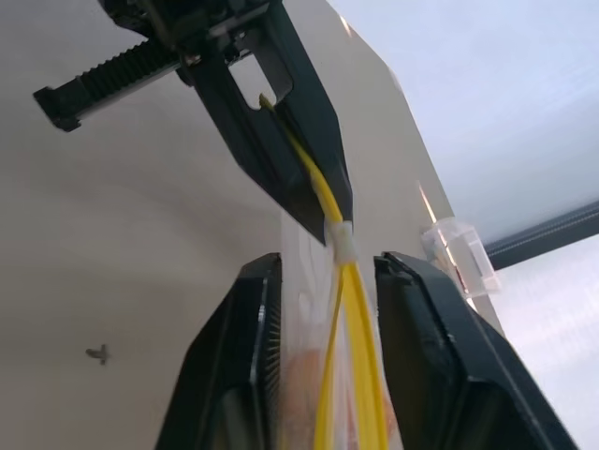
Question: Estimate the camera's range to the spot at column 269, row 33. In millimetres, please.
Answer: 113 millimetres

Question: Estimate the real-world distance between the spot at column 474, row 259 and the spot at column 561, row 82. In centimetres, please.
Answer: 55.7 centimetres

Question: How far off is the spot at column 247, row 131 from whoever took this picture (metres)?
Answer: 0.108 metres

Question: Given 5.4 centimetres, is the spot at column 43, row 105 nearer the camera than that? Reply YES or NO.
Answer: NO

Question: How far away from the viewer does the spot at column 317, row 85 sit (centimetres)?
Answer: 11.7 centimetres

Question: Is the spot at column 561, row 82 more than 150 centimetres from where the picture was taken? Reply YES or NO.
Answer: NO

